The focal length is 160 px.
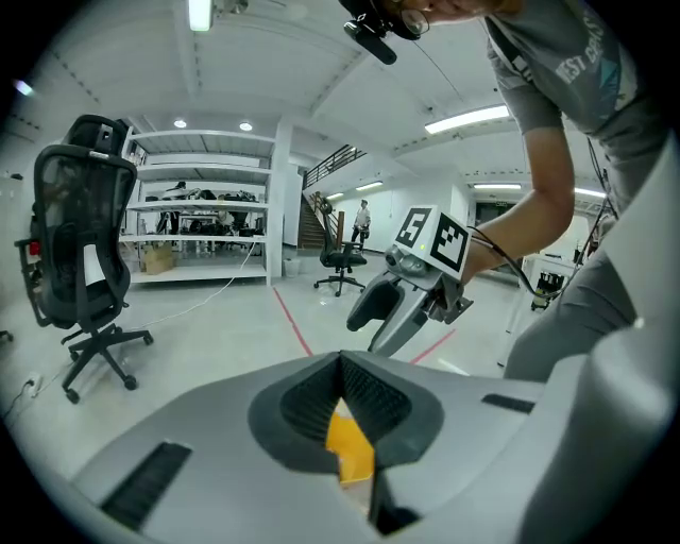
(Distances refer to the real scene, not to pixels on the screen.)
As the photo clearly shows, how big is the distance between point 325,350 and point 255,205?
73.21 inches

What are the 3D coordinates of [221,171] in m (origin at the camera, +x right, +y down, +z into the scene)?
(-1.484, -1.275, 1.556)

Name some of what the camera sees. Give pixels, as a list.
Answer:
- bin [349, 446]

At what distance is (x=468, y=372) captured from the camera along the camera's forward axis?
31.89 inches

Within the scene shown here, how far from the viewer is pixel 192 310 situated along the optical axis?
3.700ft

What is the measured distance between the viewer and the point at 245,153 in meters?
1.918

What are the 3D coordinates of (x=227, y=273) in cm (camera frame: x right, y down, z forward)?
(-145.9, 2.0, 186.1)

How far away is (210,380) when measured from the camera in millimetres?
575

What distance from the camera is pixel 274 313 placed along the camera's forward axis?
1371 mm

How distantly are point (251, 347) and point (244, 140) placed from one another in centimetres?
243.1

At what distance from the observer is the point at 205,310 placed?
118.5 cm

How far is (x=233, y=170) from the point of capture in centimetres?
158.4

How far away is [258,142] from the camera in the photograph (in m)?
1.685
